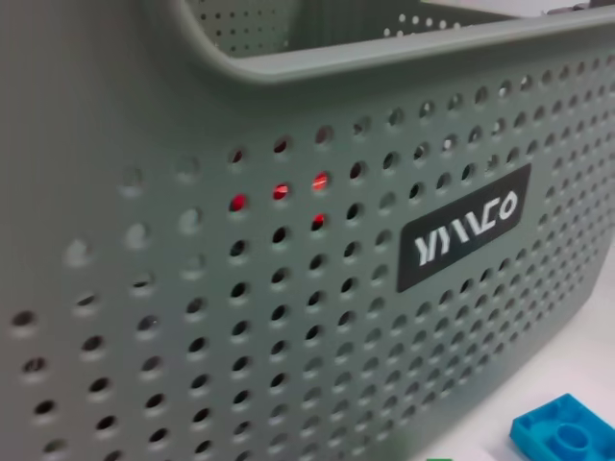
Query: depth from camera for pixel (66, 127)
Result: About 8.9cm.
Query: From the camera's point of view, is pixel (417, 295) or pixel (483, 272) farther away?
Result: Pixel (483, 272) is further away.
Query: Camera-wise, pixel (69, 135) or pixel (390, 261), which is closer?
Result: Pixel (69, 135) is the nearer one.
Query: Tell me the distance from the viewpoint to pixel (479, 84).
Result: Pixel (479, 84) sits about 14.5cm away.
